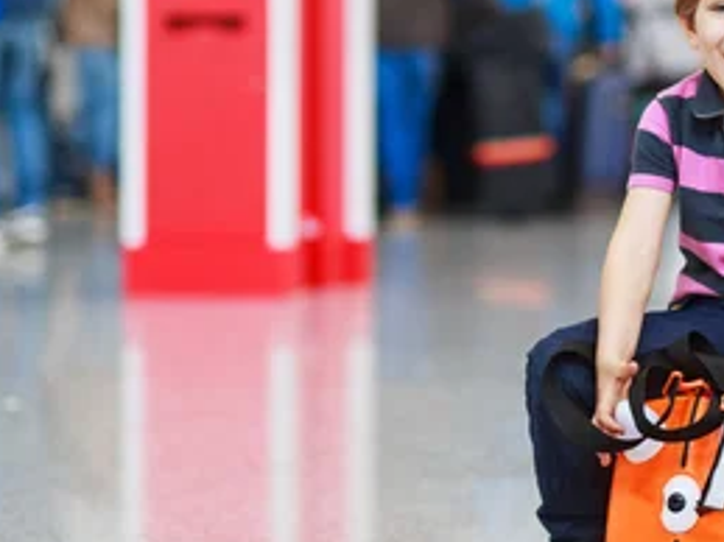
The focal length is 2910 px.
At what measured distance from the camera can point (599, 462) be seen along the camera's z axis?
3.67m

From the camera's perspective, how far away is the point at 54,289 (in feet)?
33.1

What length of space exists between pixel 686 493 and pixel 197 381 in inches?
144

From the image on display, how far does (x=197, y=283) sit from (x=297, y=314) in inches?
29.9

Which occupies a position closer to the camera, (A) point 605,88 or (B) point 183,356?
(B) point 183,356

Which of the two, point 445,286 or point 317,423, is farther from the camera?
point 445,286

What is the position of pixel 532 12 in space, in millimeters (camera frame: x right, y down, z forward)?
(805, -1222, 13726)

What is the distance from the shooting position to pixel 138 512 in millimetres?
5014

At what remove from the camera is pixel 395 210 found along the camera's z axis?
44.2 ft

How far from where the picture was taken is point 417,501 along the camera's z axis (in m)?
5.08

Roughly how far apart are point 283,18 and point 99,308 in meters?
1.16

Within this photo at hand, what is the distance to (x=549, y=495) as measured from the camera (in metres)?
3.70

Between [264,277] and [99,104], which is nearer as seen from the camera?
[264,277]

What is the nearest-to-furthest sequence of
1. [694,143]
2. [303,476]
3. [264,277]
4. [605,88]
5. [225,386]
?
[694,143] → [303,476] → [225,386] → [264,277] → [605,88]

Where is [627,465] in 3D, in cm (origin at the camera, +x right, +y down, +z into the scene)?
(33, 24, 358)

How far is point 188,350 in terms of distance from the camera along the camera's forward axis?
7821 mm

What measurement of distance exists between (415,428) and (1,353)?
6.75 feet

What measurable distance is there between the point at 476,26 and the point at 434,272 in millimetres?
3249

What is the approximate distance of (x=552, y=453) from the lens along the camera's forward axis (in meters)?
3.66

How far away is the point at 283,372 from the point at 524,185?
6.52 meters

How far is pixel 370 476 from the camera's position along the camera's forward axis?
17.7 feet

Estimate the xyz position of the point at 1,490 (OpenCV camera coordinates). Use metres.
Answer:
(-0.65, 0.40, 5.32)

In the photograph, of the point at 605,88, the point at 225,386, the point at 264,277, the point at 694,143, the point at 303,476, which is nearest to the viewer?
the point at 694,143
